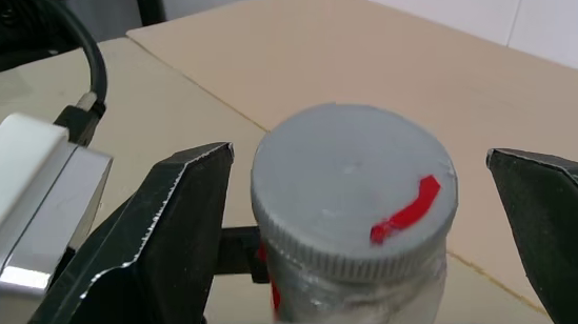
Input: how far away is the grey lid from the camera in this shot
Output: 8.0 cm.
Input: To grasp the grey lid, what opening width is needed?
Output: 4.0 cm.
